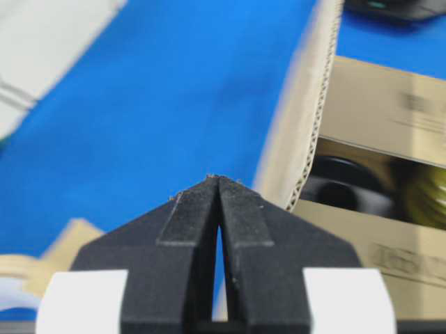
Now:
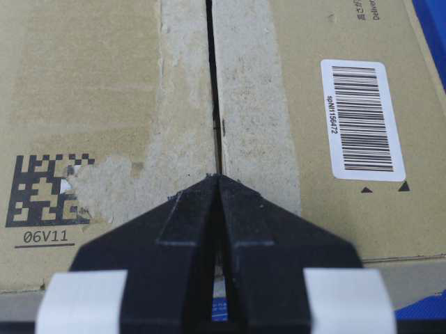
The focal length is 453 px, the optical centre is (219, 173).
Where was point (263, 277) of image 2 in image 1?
on the gripper
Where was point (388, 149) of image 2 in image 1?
out of view
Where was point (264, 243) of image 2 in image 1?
on the gripper
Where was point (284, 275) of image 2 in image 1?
on the gripper
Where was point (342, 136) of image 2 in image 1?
out of view
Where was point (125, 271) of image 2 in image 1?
on the gripper
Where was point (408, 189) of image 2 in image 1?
out of view
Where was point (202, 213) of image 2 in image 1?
on the gripper
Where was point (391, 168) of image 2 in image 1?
out of view
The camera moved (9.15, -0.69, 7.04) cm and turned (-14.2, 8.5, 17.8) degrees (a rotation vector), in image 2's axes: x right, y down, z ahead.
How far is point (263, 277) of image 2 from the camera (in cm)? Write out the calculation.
Same point in image 1: it moves with the camera, so can't triangulate
Depth ≈ 7.9 cm
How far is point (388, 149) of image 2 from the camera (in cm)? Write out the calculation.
Same point in image 1: out of view, so can't triangulate
Depth ≈ 18.3 cm
